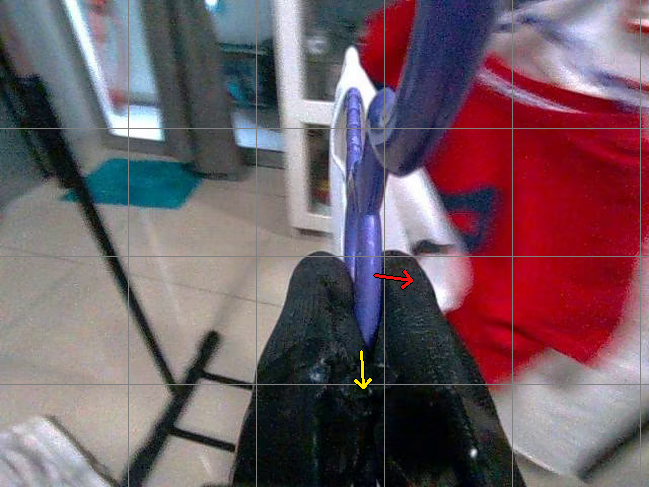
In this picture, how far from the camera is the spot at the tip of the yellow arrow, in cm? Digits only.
6.3
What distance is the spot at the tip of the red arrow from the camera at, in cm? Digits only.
8.1
